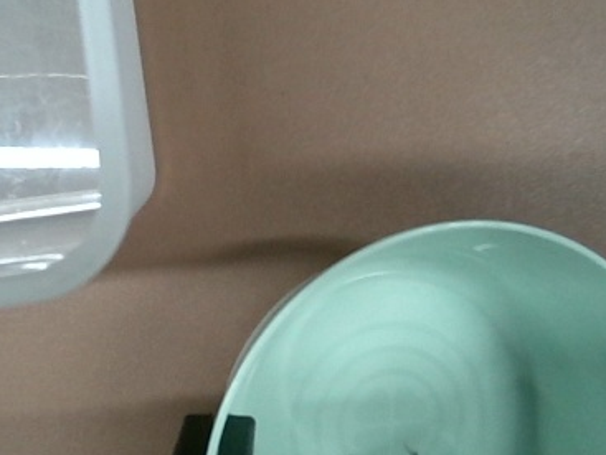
The straight-line distance between pixel (461, 379) and the bowl at pixel (481, 414) is 1 cm.
The depth of the bowl at pixel (481, 414) minus the depth of pixel (605, 302) comes out to 3 cm.
From where the picture was taken, pixel (486, 180) is about 19 cm away.
From where the picture was taken, pixel (400, 94) is about 19 cm away.
Along the camera's viewing axis, pixel (293, 192) is 18 cm out.
Measured point to point, pixel (162, 314) and pixel (486, 180) are 10 cm apart.
Measured from the camera, pixel (162, 314) is 18 cm away.
